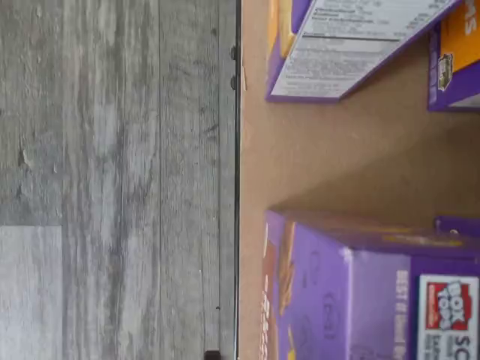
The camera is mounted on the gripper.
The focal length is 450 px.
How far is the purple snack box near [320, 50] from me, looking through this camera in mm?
182 millimetres
